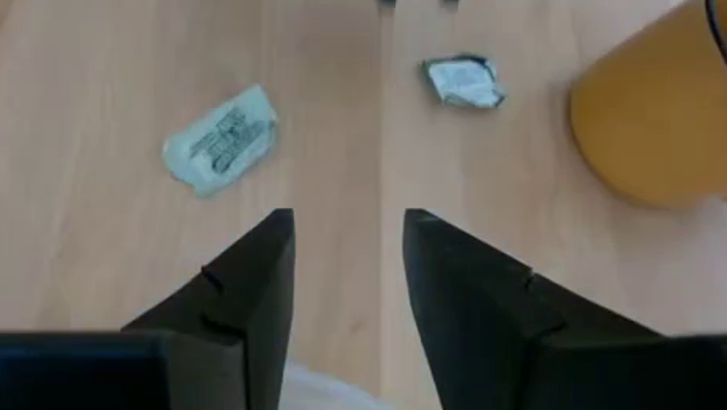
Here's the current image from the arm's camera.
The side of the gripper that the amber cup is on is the right.
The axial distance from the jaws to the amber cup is 0.131 metres.
